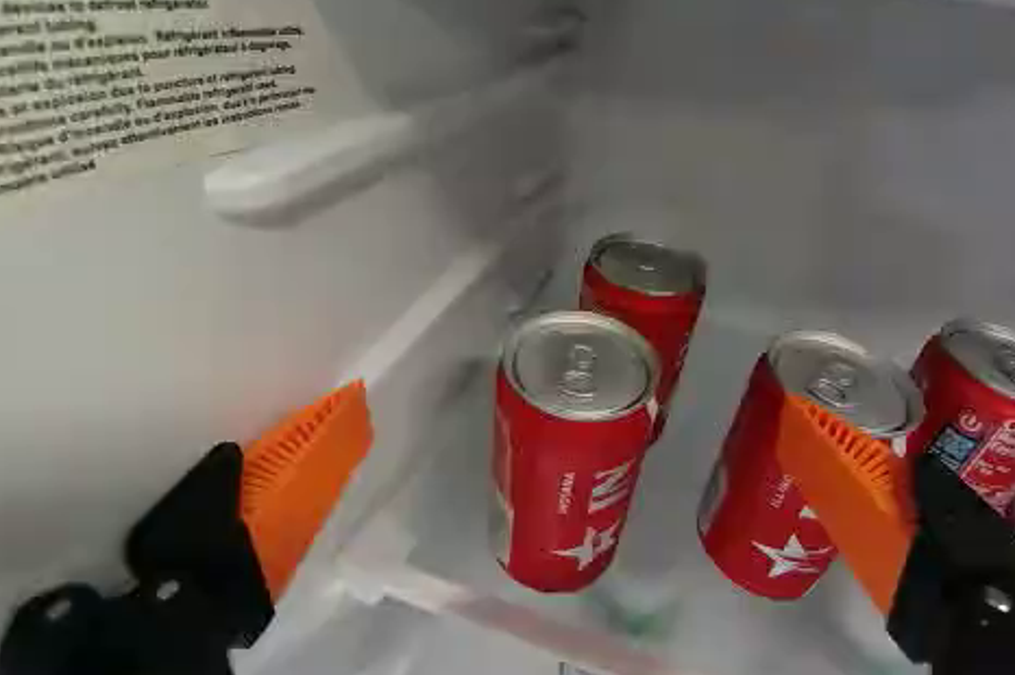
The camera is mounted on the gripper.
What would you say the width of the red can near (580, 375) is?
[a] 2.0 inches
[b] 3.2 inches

[a] 2.0 inches

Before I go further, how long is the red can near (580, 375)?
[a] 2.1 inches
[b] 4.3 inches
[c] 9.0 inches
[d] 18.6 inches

[b] 4.3 inches

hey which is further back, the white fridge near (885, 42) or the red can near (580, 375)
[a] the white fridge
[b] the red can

[a] the white fridge

